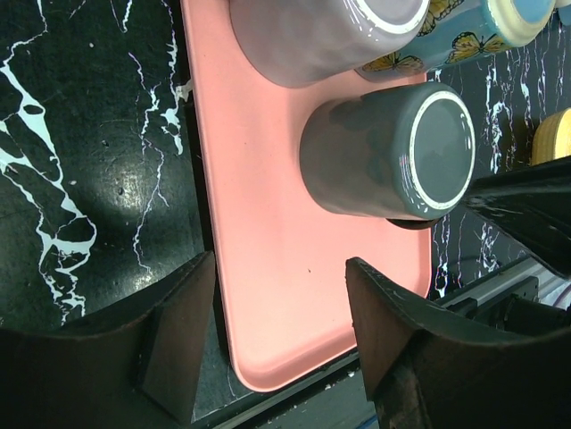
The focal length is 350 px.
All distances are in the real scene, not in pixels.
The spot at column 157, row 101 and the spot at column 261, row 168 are 8 centimetres apart.
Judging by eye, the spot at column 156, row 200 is 20 centimetres from the camera.
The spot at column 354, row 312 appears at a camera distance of 14 centimetres.
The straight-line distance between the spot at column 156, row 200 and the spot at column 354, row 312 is 13 centimetres.
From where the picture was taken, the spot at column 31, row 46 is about 16 centimetres away.
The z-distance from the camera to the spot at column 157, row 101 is 20 centimetres.
